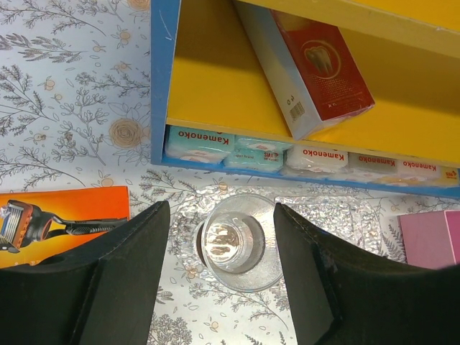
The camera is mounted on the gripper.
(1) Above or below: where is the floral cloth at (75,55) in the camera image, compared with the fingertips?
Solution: above
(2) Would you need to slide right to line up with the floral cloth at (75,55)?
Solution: no
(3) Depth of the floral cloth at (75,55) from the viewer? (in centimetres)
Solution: 35
